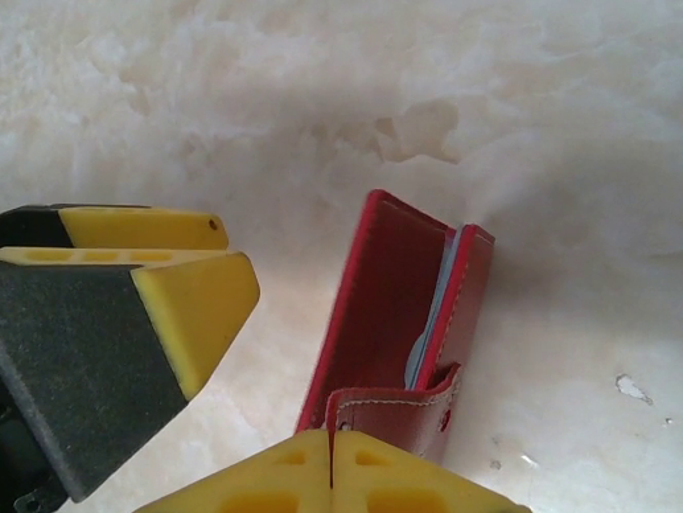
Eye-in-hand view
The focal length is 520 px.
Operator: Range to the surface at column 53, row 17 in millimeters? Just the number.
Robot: 421
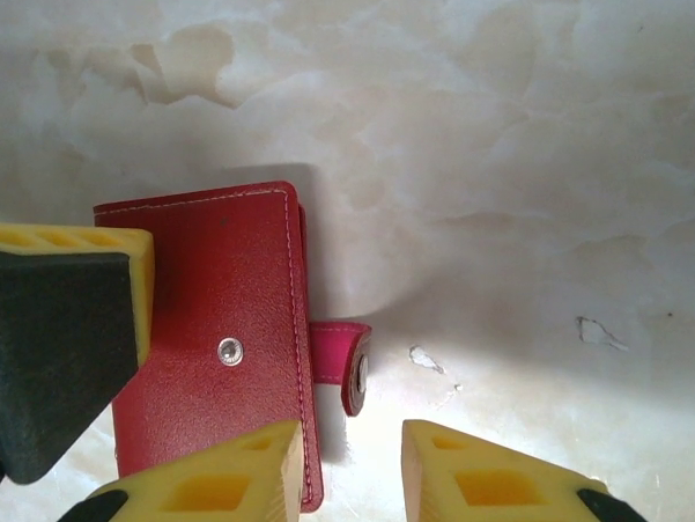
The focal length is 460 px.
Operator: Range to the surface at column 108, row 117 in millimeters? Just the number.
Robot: 167
